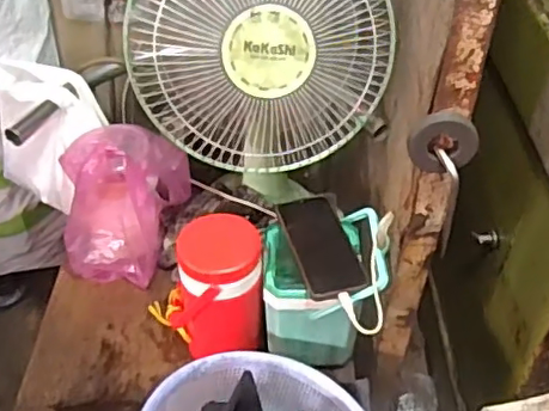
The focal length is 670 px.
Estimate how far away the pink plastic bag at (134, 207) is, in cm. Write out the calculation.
Edges: (135, 124), (135, 286)
Physical span ≈ 24.0 cm
Span in the image = 286 - 124 = 162 px
Depth = focal length * physical span / span in the image = 670 * 24.0 / 162 = 99.3 cm
